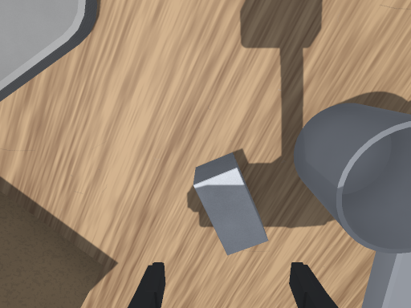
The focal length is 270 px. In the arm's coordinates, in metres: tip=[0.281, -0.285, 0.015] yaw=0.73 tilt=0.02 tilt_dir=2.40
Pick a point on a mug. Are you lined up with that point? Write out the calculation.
Mug: pixel (369, 177)
Spot straight below the gripper: (223, 230)
Error right in the picture ≈ 0.120 m
Error up in the picture ≈ 0.027 m
Picture right, in the arm's axes = (cos(yaw), sin(yaw)) = (cos(0.73), sin(0.73)) = (0.745, 0.667)
Picture up, in the arm's axes = (-sin(yaw), cos(yaw)) = (-0.667, 0.745)
Move = error right × picture right + error up × picture up = 0.120 × (0.745, 0.667) + 0.027 × (-0.667, 0.745) = (0.071, 0.100) m
Target = tip + move = (0.281, -0.285) + (0.071, 0.100) = (0.352, -0.185) m
Length of the move = √(0.071² + 0.100²) = 0.123 m
Lined up (within 0.02 m)? 0.123 ≥ 0.02, so no
